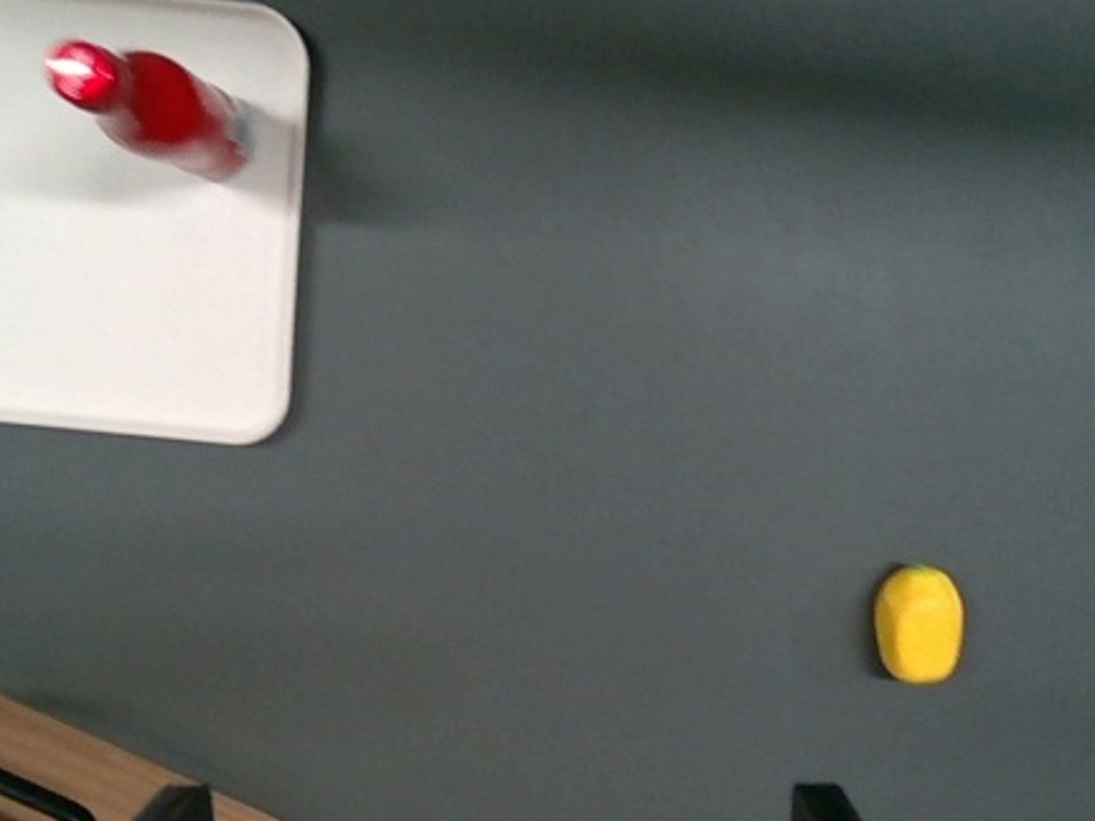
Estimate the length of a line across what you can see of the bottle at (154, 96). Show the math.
Real size ≈ 4.7 cm
Edges: (123, 146), (175, 64)
Size in the image = √((175 - 123)² + (146 - 64)²) = 97 px
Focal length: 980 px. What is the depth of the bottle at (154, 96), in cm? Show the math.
Depth = focal length × real size / size in the image = 980 × 4.7 / 97 = 47.5 cm
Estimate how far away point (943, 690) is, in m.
0.681
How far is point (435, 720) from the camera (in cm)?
67.1
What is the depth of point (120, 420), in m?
0.626
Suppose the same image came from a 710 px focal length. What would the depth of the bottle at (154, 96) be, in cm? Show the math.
Depth = focal length × real size / size in the image = 710 × 4.7 / 97 = 34.4 cm
